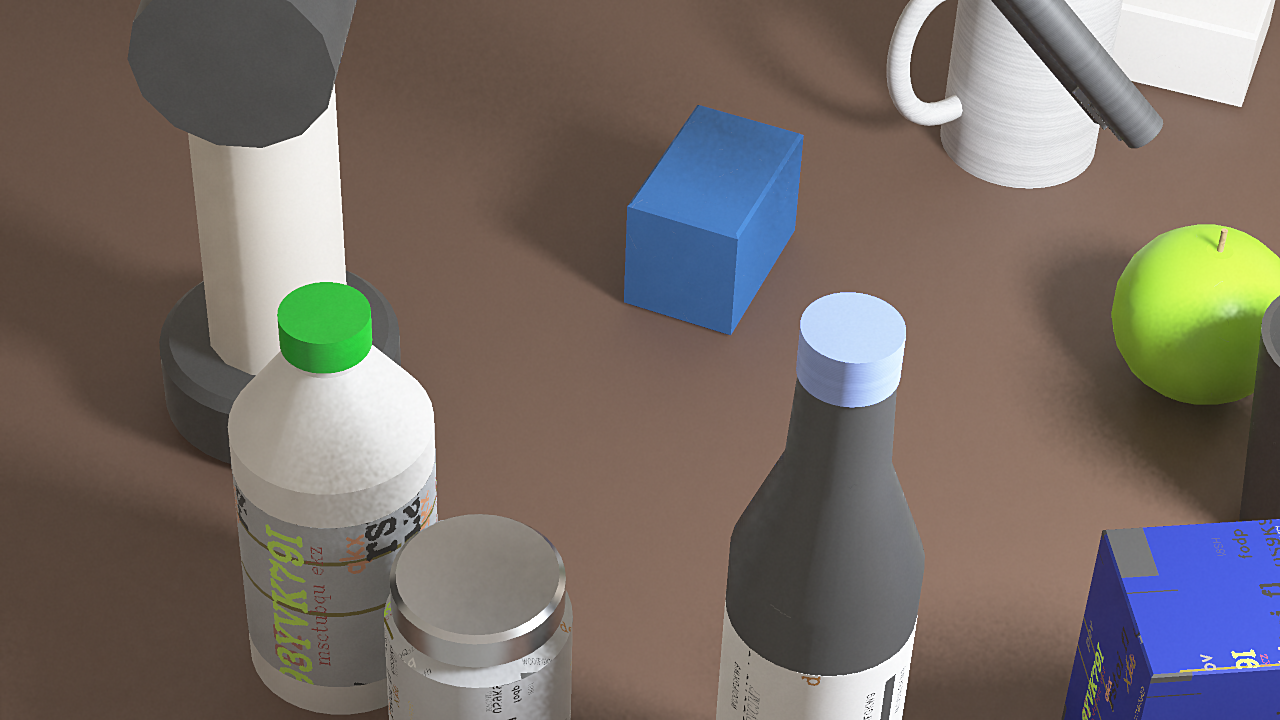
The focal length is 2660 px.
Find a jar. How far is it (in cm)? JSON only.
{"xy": [478, 624], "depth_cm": 83.0}
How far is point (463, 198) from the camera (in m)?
1.15
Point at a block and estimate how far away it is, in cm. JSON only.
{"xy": [712, 219], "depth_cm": 106.0}
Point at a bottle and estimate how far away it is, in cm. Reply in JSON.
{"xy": [327, 499], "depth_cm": 86.5}
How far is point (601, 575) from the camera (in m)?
0.99
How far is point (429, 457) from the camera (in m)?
0.89
